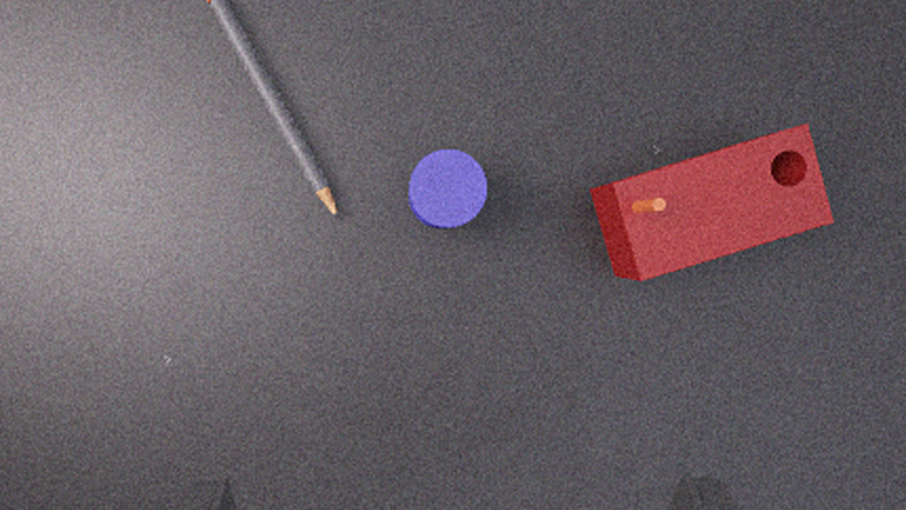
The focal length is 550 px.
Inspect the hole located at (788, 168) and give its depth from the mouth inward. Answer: ~20 mm
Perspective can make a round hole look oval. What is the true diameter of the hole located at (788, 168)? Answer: ~18 mm
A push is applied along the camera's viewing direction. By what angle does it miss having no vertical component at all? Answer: ~85 degrees
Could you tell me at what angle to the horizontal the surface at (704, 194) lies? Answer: ~0 degrees
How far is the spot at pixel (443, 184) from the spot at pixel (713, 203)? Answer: ~135 mm
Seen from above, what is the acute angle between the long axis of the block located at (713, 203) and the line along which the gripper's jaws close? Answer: ~17 degrees
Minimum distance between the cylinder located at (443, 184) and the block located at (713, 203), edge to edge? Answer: ~64 mm
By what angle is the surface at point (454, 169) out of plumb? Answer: ~90 degrees
